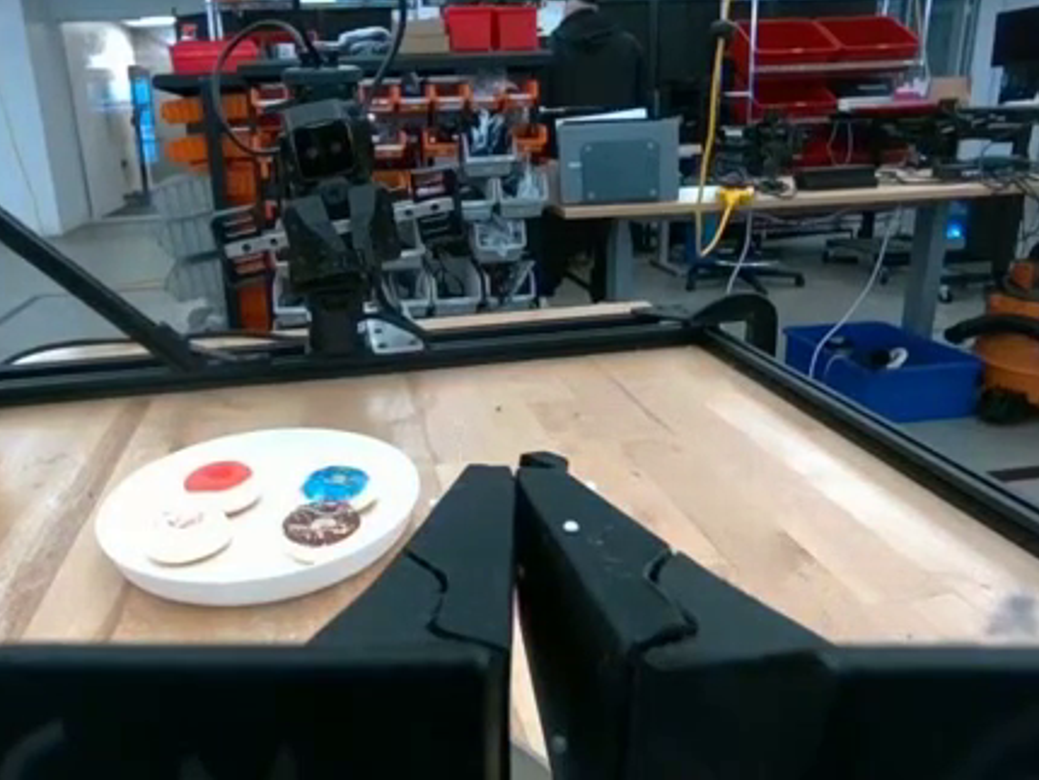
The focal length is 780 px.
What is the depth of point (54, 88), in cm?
468.6
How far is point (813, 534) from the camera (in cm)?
45.0
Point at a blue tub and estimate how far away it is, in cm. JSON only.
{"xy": [921, 392], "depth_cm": 240.3}
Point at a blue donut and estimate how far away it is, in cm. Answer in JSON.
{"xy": [337, 481], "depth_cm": 50.2}
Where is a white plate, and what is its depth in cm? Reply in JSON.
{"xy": [250, 575], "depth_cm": 41.4}
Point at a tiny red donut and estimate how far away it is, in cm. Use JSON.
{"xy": [218, 476], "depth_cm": 50.7}
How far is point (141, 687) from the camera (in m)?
0.035
